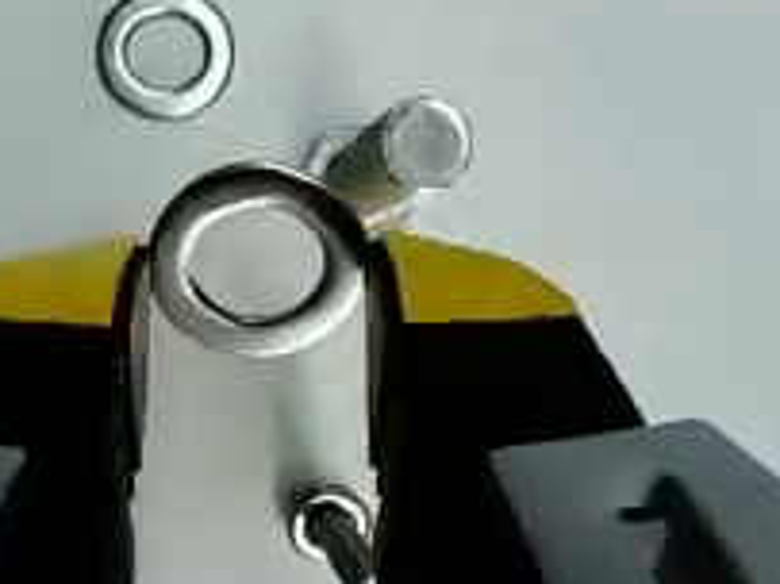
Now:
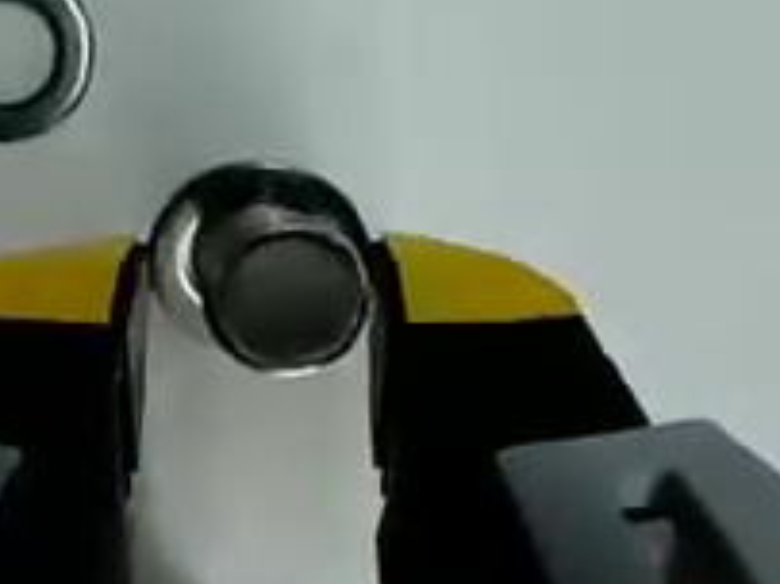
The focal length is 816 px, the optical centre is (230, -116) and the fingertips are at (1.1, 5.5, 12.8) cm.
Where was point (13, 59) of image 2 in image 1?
[172, 60]
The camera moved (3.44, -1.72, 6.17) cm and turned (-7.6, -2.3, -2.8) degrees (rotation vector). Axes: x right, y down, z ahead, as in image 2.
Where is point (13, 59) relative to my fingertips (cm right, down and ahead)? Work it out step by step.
Match in image 1: (172, 60)
Lens distortion: small
With the camera's turn undone = (172, 60) rotated by (7.6, 2.3, 2.8) degrees = (200, -53)
Shift in x = 200 - 13 = 187 px
Pixels from centre = 200 - 230 = -30 px
Depth = (focal length * move right - pixels from centre * move ahead) / shift = (816 * 3.44 - (-30) * 6.17) / 187 = (2807.04 - (-185.1)) / 187 = 2992.14 / 187 = 16.0 cm
Right of the camera ~ -4.4 cm
Down from the camera ~ 3.6 cm
Offset = (right, down, depth) - fingertips = (-4.4, 3.6, 16.0) - (1.1, 5.5, 12.8) = (-5.5, -1.9, 3.2) cm
Is that point where the fingertips would close? no
